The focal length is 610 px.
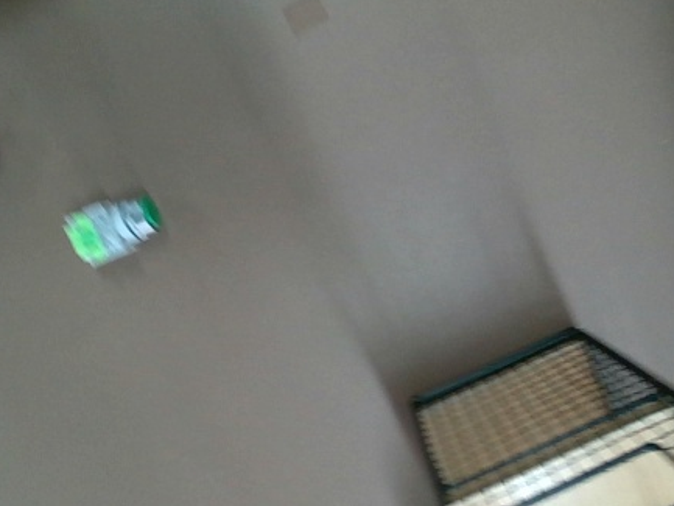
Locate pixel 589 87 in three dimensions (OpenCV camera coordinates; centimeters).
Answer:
(19.9, -13.0, 47.6)

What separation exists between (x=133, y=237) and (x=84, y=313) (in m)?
0.09

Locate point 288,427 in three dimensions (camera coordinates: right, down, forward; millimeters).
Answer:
(-42, 151, 516)

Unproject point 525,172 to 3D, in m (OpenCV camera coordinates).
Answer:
(0.152, -0.065, 0.485)

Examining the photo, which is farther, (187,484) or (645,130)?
(187,484)

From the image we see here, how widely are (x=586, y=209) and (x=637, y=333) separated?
0.388 ft

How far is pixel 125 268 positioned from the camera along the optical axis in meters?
0.50

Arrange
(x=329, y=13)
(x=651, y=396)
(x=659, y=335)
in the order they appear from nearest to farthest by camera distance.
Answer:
(x=651, y=396) < (x=329, y=13) < (x=659, y=335)

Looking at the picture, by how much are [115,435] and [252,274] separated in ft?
0.61

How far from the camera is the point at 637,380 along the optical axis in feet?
1.31

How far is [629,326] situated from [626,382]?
9.2 cm

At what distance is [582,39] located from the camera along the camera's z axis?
0.47 meters

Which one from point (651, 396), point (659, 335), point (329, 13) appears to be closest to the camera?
point (651, 396)

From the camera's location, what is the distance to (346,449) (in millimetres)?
518

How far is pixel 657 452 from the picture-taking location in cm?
34.8

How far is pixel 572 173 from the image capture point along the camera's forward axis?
48.5 centimetres

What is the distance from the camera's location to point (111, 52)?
1.565 ft

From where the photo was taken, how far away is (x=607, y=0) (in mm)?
468

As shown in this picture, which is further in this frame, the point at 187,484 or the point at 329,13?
the point at 187,484

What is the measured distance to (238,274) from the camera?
0.50 m

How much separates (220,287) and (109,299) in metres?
0.09

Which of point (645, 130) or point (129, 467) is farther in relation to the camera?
point (129, 467)

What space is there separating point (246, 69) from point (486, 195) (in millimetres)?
213
